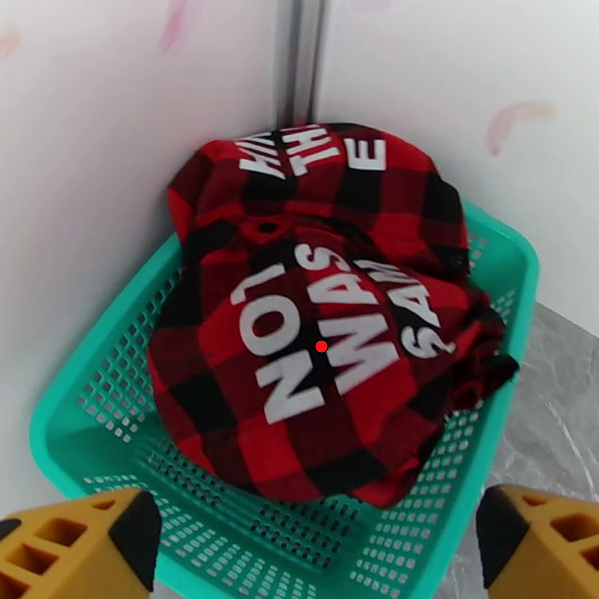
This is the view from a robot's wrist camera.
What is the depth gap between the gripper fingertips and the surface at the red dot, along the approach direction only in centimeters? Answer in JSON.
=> {"result_cm": 13.6}
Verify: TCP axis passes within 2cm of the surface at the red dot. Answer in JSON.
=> {"result": false}
